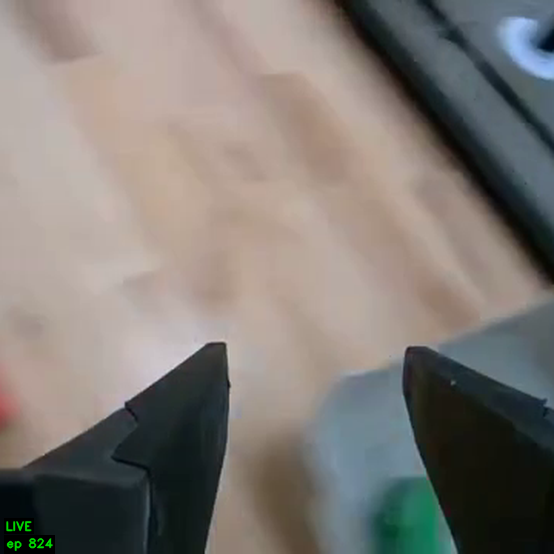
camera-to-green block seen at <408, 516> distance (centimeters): 22.7
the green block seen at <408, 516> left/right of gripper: right
